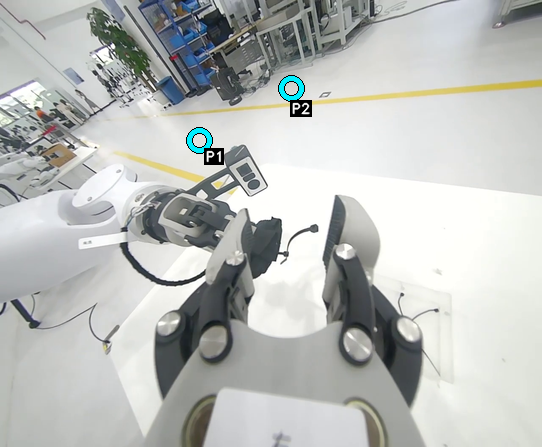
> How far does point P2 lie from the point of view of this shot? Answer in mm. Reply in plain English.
Measured from the camera, point P2 is 2842mm away.
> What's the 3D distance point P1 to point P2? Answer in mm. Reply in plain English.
Between point P1 and point P2, the distance is 1586mm.
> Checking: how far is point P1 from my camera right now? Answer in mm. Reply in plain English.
Relative to the camera, point P1 sits at a depth of 2815mm.
